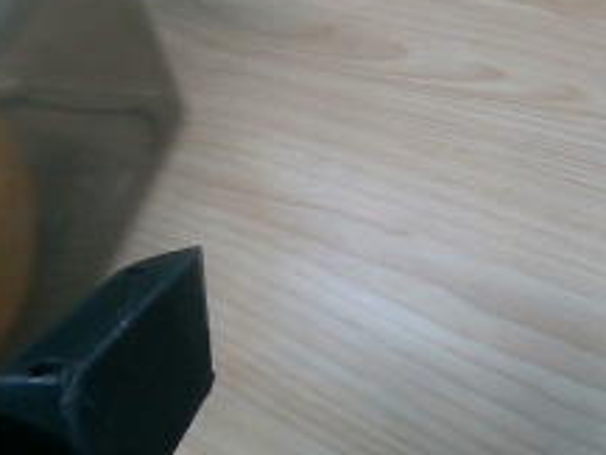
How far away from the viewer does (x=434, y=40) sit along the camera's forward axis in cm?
29.1

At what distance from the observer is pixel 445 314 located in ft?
0.688

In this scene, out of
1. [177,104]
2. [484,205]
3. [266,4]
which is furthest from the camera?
[266,4]

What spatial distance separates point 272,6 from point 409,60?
0.089 m

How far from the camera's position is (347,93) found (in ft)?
0.932

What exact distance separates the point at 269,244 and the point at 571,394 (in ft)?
0.413

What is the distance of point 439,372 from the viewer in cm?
19.8

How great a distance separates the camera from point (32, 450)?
68 millimetres

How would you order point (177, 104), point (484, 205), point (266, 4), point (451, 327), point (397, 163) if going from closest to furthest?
1. point (451, 327)
2. point (484, 205)
3. point (397, 163)
4. point (177, 104)
5. point (266, 4)

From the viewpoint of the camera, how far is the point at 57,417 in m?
0.066

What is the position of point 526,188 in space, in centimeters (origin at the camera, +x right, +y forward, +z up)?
(8.9, 23.1, 1.6)

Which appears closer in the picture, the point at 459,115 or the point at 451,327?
the point at 451,327

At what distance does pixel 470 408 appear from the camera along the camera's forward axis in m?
0.189

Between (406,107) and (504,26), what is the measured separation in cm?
6.8

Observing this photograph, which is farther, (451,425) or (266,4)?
(266,4)

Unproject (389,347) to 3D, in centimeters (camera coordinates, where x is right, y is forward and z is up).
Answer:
(3.1, 20.8, -4.2)

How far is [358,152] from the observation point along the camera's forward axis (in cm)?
26.2

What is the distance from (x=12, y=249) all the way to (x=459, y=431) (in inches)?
6.19

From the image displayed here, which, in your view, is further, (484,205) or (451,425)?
(484,205)

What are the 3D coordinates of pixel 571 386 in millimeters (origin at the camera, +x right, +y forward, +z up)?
(87, 184, -52)

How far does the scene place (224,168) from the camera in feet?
0.901

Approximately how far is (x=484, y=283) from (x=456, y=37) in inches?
5.34

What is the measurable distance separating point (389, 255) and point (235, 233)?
65 millimetres
